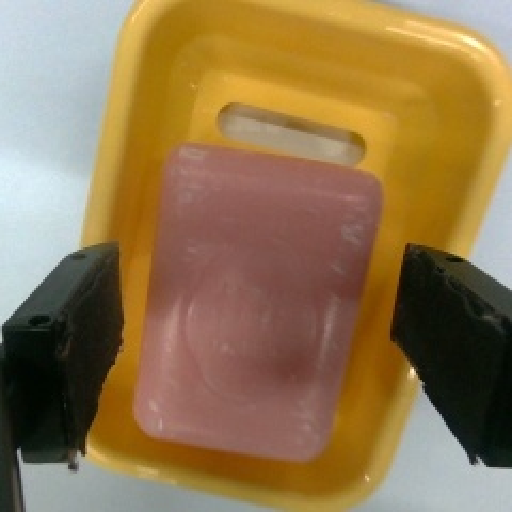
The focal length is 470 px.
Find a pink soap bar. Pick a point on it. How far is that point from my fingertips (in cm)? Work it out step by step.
Where the fingertips would meet: pixel (249, 282), depth ≈ 11.2 cm
Pink soap bar: pixel (267, 218), depth ≈ 10.6 cm
Ahead = object depth − fingertip depth = 10.6 − 11.2 = -0.6 cm
Right of the fingertips ≈ 0.4 cm
Down from the fingertips ≈ -1.5 cm
Distance = √(ahead² + right² + down²) = √((-0.6)² + 0.4² + (-1.5)²) = 1.7 cm
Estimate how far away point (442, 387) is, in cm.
7.9
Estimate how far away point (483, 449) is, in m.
0.069
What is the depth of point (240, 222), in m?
0.106
